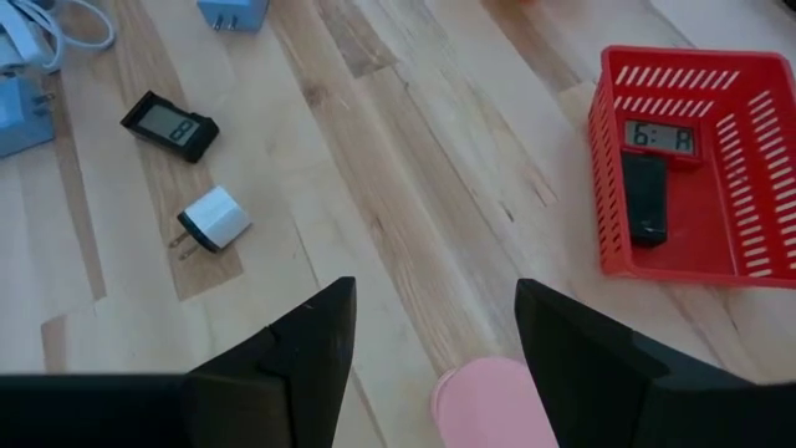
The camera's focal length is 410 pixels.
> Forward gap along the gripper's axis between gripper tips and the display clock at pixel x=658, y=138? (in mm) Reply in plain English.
The forward distance from the fingertips along the approach axis to the display clock at pixel x=658, y=138 is 191 millimetres.
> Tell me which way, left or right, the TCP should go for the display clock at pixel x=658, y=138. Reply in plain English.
Aligning the TCP with the display clock at pixel x=658, y=138 requires a shift to the right.
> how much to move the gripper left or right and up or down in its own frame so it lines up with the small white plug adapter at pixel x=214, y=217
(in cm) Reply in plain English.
The sideways and vertical offset from the gripper's axis to the small white plug adapter at pixel x=214, y=217 is 12.8 centimetres left and 2.9 centimetres down.
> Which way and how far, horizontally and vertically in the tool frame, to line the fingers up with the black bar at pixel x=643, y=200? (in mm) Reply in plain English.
The sideways and vertical offset from the gripper's axis to the black bar at pixel x=643, y=200 is 149 millimetres right and 21 millimetres down.
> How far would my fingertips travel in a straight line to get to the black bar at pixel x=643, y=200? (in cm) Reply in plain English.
The black bar at pixel x=643, y=200 is located 21.7 centimetres from the end effector's fingertips.
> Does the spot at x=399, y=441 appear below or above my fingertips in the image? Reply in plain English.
The spot at x=399, y=441 appears below the fingertips in the image.
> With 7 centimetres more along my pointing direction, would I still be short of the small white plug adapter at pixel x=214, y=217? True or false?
true
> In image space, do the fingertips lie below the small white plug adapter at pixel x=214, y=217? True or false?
True.
